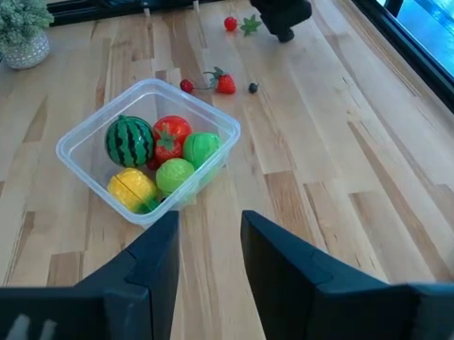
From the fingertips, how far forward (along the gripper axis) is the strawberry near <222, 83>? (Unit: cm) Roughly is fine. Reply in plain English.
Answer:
Projected onto the approach axis, the distance from the fingertips to the strawberry near <222, 83> comes to 42 cm.
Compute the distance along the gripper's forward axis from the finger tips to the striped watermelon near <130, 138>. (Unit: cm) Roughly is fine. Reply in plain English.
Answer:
Looking down the gripper's axis, the fingertips are behind the striped watermelon near <130, 138> by 27 cm.
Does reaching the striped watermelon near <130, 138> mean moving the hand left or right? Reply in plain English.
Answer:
Horizontally, the striped watermelon near <130, 138> is offset from the gripper to the left.
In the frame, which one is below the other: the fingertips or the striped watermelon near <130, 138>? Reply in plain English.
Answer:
The fingertips appear below the striped watermelon near <130, 138> in the frame.
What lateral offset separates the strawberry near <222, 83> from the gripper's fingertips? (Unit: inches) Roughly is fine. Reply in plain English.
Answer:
Centering the tool tip on the strawberry near <222, 83> calls for a sideways translation of 2 in right.
